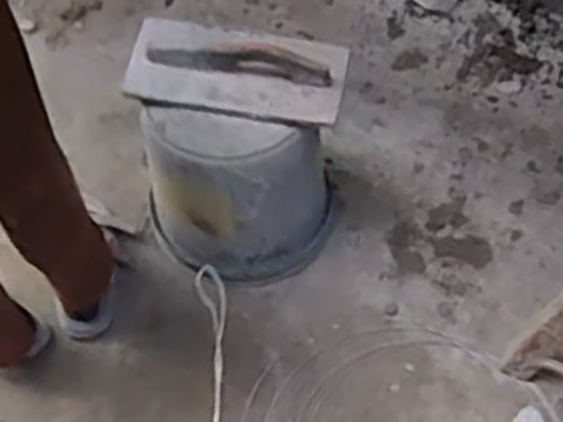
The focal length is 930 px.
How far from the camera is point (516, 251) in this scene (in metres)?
1.612

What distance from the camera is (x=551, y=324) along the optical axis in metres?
1.334

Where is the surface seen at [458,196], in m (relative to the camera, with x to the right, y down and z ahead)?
(0.325, -0.028, 1.689)

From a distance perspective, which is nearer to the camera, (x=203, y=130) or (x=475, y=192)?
(x=203, y=130)

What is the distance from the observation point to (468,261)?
5.233 feet

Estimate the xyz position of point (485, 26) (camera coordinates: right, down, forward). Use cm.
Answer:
(43.3, -39.1, 197.6)

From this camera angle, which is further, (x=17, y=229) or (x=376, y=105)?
(x=376, y=105)

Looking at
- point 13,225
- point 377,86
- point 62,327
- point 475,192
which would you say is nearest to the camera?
point 13,225

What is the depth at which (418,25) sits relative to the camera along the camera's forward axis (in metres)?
1.950

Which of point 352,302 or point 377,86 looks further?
point 377,86

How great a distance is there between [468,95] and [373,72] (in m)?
0.196

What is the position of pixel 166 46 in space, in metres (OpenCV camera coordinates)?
(-0.165, -0.239, 1.411)

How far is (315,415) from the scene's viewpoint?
4.759 feet

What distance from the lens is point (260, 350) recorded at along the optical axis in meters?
1.511

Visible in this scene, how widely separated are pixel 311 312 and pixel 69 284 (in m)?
0.388

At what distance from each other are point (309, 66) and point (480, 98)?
22.93 inches

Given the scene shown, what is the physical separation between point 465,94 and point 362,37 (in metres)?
0.243

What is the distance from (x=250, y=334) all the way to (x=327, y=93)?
418 mm

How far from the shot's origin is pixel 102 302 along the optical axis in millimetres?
1507

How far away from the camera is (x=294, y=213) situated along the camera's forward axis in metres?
1.566

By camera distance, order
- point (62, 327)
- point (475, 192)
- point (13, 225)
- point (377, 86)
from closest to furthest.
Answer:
point (13, 225), point (62, 327), point (475, 192), point (377, 86)

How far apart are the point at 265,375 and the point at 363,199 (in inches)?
15.38

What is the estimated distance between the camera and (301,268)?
5.166 feet
